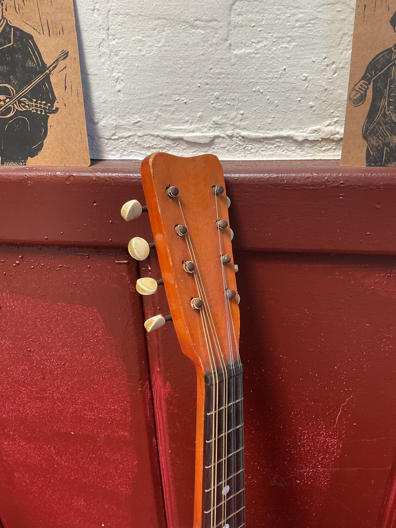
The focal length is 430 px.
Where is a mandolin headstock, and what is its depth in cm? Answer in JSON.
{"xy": [193, 255], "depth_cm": 26.7}
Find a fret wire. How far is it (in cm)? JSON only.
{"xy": [227, 479], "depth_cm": 28.9}
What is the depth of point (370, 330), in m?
0.34
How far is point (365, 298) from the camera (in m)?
0.33
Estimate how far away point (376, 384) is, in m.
0.35
